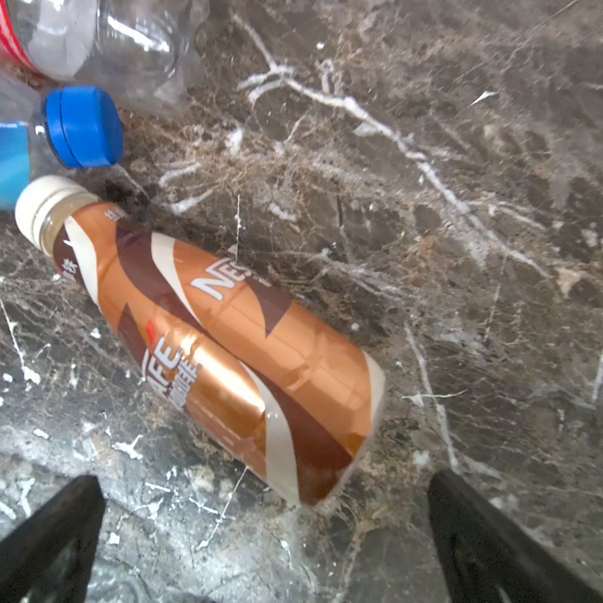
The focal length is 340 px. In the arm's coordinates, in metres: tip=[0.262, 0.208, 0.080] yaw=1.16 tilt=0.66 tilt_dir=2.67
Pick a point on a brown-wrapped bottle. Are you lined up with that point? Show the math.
Brown-wrapped bottle: pixel (247, 363)
Where the gripper would land if lowered straight down: (259, 474)
Gap right in the picture ~ -0.005 m
Gap up in the picture ~ 0.033 m
Picture right, in the arm's axes = (cos(yaw), sin(yaw)) = (cos(1.16), sin(1.16)) = (0.399, 0.917)
Picture up, in the arm's axes = (-sin(yaw), cos(yaw)) = (-0.917, 0.399)
Move = gap right * picture right + gap up * picture up = -0.005 * (0.399, 0.917) + 0.033 * (-0.917, 0.399) = (-0.032, 0.009) m
Goal = tip + move = (0.262, 0.208) + (-0.032, 0.009) = (0.230, 0.217) m
Length of the move = sqrt((-0.032)**2 + 0.009**2) = 0.033 m
Lined up (within 0.02 m)? 0.033 >= 0.02, so no
